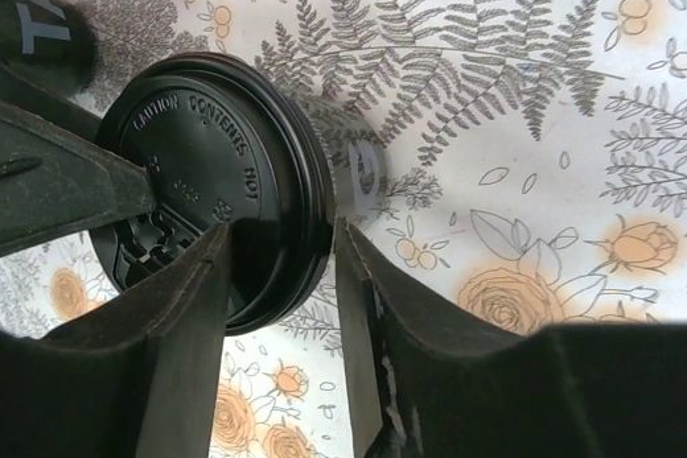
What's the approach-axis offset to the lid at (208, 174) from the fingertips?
17 millimetres

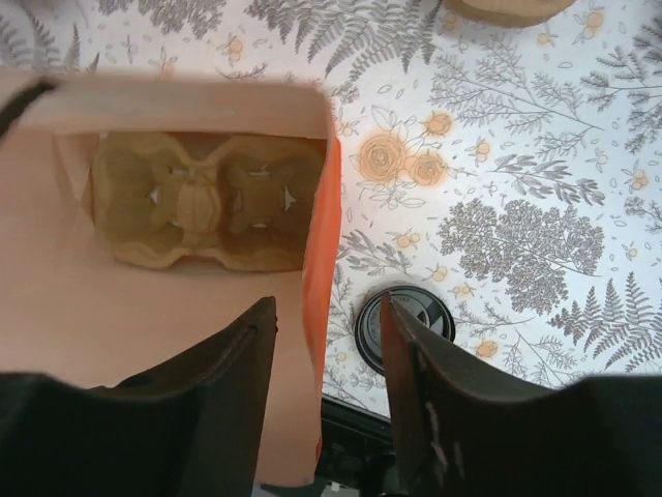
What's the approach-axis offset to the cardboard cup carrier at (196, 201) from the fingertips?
137 millimetres

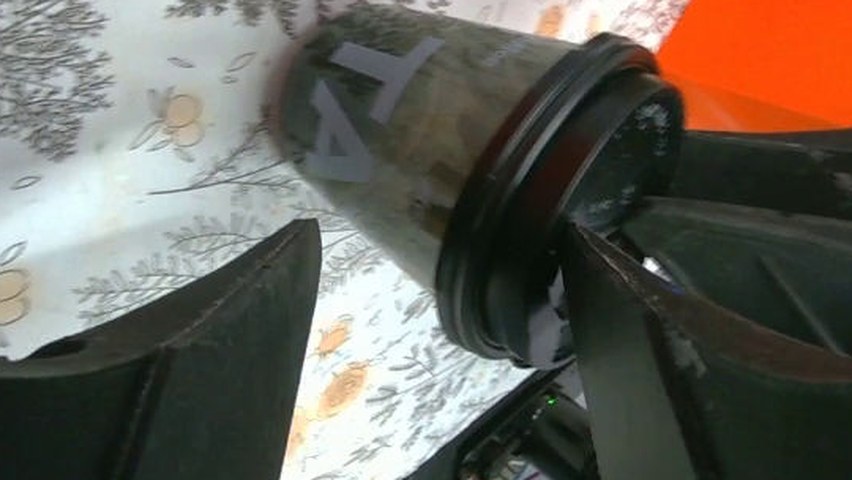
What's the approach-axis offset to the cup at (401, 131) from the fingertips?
24 millimetres

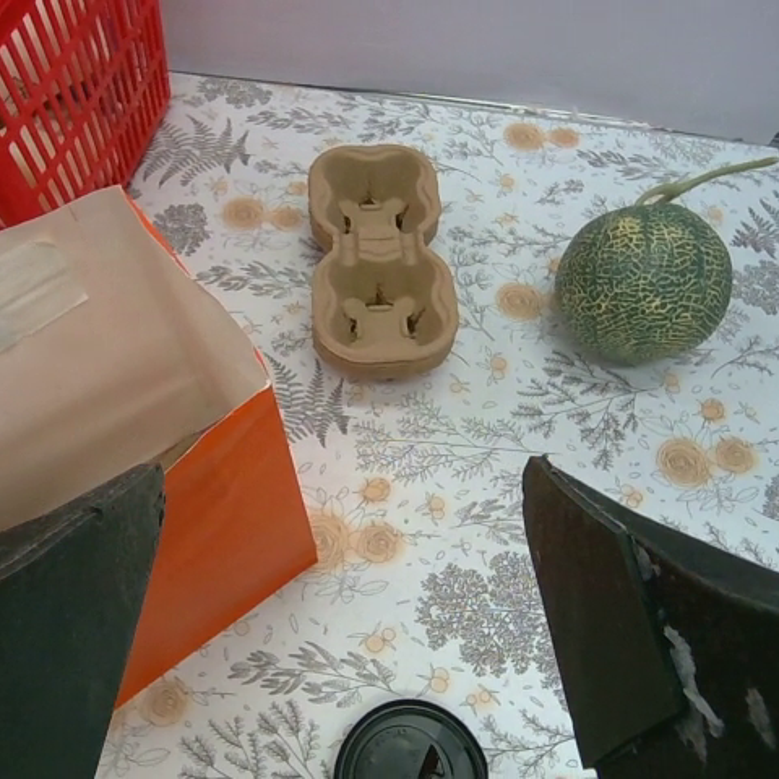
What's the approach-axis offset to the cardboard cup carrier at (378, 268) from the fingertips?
310 millimetres

